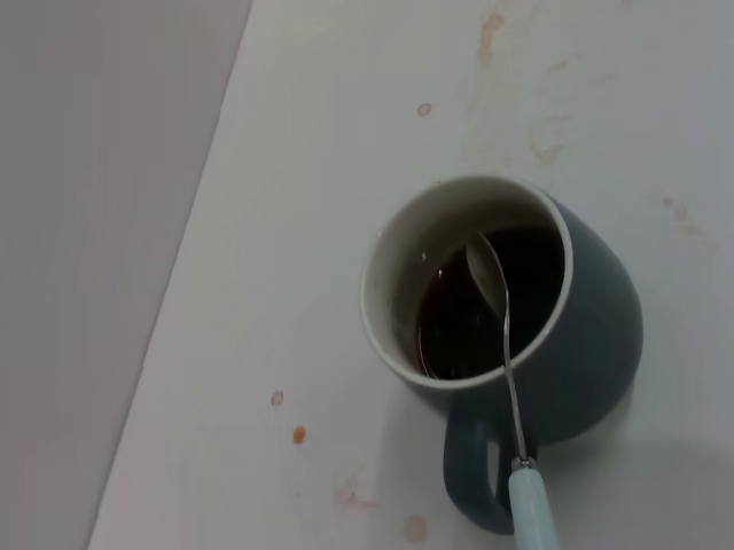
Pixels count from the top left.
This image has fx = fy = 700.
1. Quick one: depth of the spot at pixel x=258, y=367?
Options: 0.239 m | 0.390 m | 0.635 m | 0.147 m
0.390 m
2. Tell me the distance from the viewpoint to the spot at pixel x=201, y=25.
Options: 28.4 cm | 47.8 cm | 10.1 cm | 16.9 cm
47.8 cm
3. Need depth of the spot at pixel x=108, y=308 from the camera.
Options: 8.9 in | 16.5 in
16.5 in
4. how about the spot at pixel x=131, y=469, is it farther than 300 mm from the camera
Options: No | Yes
Yes
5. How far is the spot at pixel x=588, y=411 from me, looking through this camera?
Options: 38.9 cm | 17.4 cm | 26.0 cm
26.0 cm
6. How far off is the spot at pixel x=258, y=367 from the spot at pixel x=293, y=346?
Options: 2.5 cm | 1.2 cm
2.5 cm
